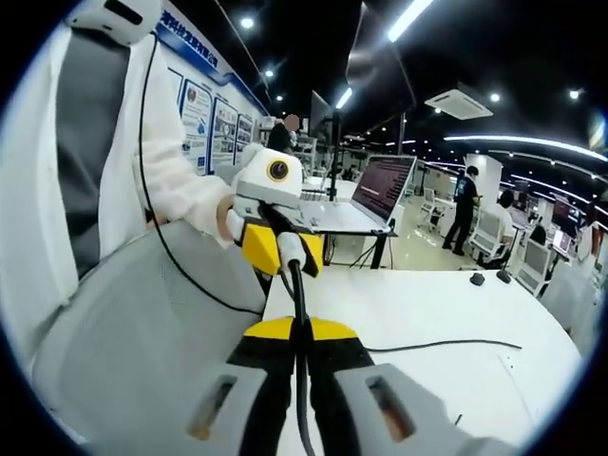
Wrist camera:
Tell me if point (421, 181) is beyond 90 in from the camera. yes
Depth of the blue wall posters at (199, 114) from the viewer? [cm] approx. 184.1 cm
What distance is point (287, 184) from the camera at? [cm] approx. 24.0 cm
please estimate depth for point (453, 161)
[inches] approx. 174.7 in
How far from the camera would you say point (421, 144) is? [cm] approx. 466.2 cm
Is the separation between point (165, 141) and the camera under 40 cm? yes
